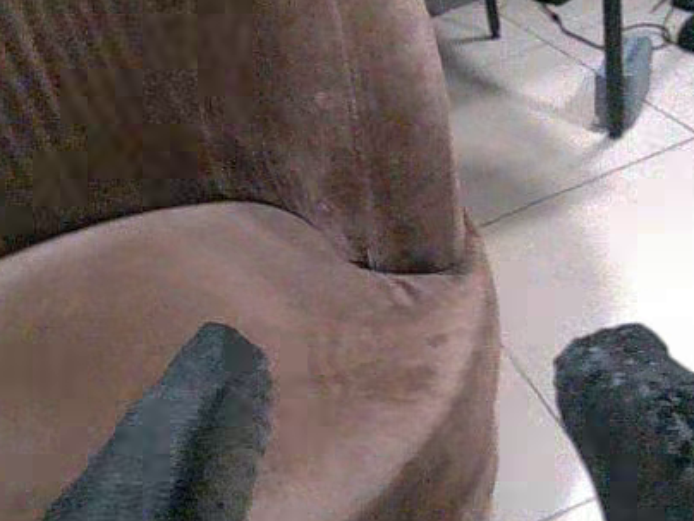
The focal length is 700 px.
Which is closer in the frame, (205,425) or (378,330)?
(205,425)

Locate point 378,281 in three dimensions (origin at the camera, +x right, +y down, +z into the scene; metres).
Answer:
(0.030, 0.020, 0.658)

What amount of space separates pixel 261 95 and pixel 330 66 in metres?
0.124

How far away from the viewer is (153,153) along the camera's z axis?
0.817m

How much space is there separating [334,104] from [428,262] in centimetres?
17.0

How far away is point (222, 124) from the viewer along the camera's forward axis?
769mm

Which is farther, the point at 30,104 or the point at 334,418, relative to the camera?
the point at 30,104

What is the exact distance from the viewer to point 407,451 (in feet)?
1.777

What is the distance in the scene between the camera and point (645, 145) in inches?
51.48

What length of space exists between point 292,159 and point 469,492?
1.209 ft

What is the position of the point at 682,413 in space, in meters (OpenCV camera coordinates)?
(0.036, 0.017, 0.073)

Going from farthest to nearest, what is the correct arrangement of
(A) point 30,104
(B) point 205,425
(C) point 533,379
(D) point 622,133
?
(D) point 622,133 → (C) point 533,379 → (A) point 30,104 → (B) point 205,425

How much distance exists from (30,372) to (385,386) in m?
0.328

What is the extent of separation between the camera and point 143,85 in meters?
0.780

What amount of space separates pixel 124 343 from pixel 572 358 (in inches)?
23.13

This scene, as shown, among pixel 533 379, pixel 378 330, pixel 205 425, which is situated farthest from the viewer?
pixel 533 379

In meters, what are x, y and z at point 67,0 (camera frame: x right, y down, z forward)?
(-0.297, -0.275, 0.768)

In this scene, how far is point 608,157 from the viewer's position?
130.9cm

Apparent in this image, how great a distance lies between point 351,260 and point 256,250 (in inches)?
4.25

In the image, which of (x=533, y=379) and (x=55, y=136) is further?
(x=533, y=379)

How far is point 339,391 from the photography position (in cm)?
55.9

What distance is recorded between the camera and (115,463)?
0.221 ft

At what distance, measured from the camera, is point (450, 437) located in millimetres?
583
